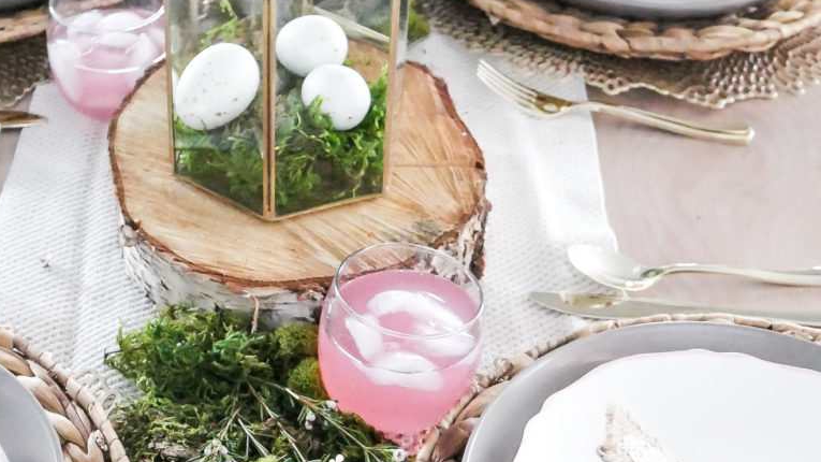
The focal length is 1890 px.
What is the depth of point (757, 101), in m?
1.17
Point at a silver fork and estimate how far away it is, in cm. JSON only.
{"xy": [613, 110], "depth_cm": 115.3}
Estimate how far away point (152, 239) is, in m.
1.01
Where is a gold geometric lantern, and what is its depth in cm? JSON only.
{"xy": [287, 1], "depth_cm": 98.0}
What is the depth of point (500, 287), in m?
1.05
